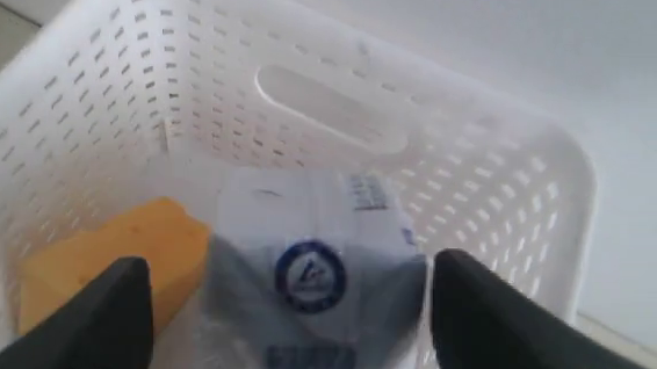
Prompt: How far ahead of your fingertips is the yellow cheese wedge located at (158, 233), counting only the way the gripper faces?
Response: 0.07 metres

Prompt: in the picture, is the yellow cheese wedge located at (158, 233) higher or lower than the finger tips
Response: higher

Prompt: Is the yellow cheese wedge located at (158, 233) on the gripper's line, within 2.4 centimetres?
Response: no

